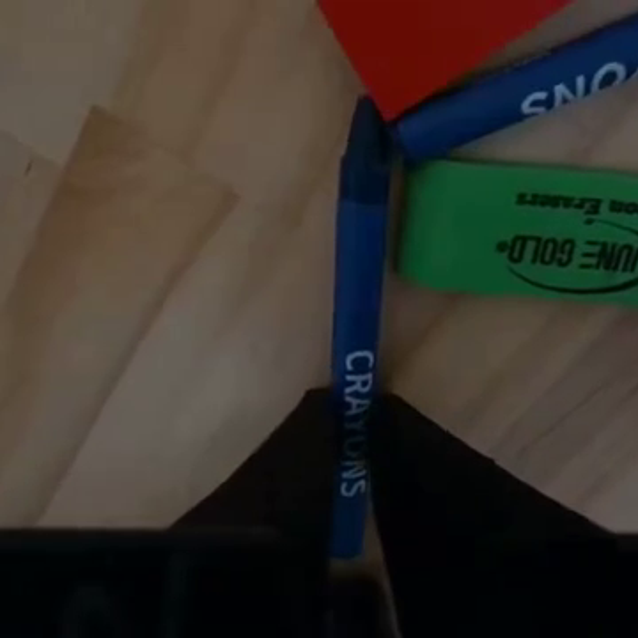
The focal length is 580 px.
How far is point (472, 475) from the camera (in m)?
0.071
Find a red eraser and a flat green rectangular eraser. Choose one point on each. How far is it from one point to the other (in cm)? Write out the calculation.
Red eraser: at (436, 36), depth ≈ 7.3 cm
Flat green rectangular eraser: at (571, 238), depth ≈ 8.6 cm
Gap in the image plane ≈ 3.3 cm
Depth gap = 8.6 − 7.3 = 1.3 cm
Distance = √(gap in the image plane² + depth gap²) = √(3.3² + 1.3²) = 3.5 cm
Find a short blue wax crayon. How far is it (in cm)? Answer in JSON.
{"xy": [351, 303], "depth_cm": 9.0}
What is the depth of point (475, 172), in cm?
8.3
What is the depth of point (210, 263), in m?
0.096
